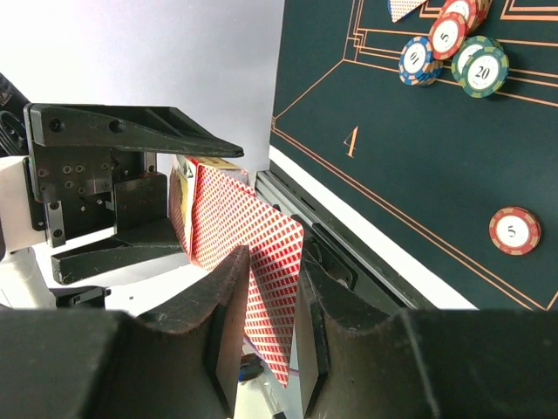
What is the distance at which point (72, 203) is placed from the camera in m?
0.23

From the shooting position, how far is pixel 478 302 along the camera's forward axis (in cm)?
33.0

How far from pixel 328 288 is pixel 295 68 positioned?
0.58 meters

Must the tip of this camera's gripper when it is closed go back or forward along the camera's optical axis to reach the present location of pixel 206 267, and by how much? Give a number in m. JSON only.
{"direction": "forward", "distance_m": 0.057}

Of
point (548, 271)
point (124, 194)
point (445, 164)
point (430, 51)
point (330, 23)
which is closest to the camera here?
point (124, 194)

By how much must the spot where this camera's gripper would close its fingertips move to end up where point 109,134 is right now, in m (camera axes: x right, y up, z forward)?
(-0.102, 0.064, 0.063)

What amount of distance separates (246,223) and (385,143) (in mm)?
323

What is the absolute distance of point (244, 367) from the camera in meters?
0.88

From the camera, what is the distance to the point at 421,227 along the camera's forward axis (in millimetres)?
384

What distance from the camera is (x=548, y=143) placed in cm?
26.2

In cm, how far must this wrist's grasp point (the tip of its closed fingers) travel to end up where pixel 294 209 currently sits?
51.2

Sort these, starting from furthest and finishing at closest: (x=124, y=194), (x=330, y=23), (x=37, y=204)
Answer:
(x=330, y=23) > (x=124, y=194) > (x=37, y=204)

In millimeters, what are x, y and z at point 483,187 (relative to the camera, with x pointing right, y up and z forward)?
(190, 19, 313)

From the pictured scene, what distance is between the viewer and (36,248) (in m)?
0.61

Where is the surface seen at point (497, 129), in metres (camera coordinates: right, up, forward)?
(0.192, 0.069, 0.297)

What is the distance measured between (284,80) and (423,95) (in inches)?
13.31

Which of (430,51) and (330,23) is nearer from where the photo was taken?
(430,51)

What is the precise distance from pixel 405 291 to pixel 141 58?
571 millimetres

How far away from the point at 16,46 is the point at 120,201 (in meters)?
0.47

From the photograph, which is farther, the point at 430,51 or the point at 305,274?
the point at 430,51

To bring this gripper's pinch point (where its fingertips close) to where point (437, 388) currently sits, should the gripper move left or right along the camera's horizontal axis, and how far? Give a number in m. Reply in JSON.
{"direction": "right", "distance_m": 0.017}

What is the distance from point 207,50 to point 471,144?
50.2 cm

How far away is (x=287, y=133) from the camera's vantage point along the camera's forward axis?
2.154 feet

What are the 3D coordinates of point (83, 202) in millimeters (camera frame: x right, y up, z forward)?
(-134, 4, 236)

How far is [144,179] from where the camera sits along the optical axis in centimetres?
25.7

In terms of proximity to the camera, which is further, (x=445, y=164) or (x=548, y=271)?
(x=445, y=164)

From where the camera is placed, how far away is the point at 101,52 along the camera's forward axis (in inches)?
22.66
